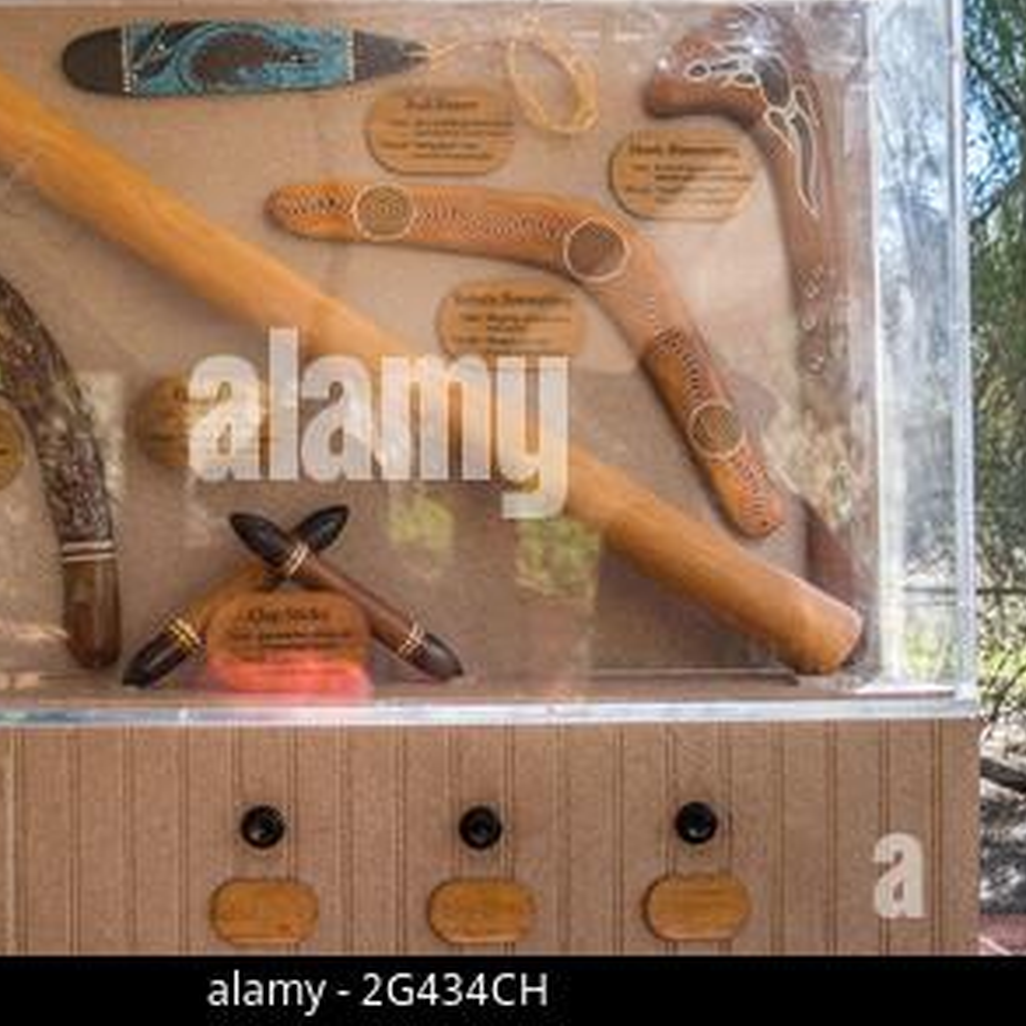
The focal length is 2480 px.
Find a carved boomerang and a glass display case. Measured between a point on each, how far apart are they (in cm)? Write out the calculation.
Carved boomerang: pixel (807, 211), depth ≈ 247.5 cm
Glass display case: pixel (365, 323), depth ≈ 240.8 cm
Difference across the image ≈ 45.6 cm
Depth difference = 247.5 − 240.8 = 6.7 cm
Total distance = √(difference across the image² + depth difference²) = √(45.6² + 6.7²) = 46.1 cm
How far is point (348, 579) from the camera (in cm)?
240.4
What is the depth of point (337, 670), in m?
2.351
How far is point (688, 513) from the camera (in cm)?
244.7
